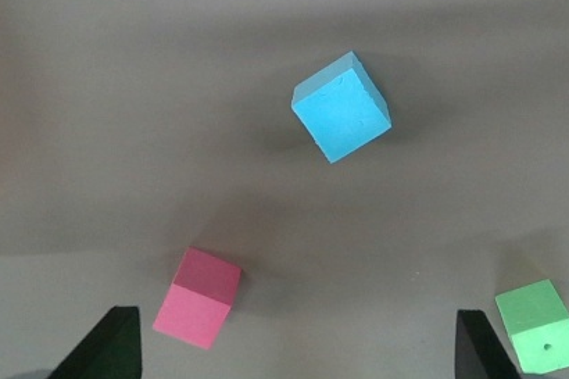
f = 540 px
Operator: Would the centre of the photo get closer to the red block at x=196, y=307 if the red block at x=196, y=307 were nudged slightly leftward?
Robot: no
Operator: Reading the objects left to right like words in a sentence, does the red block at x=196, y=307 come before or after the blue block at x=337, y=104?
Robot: before
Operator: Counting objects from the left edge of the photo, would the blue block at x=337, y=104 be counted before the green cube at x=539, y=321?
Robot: yes
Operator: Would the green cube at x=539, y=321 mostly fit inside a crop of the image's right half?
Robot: yes
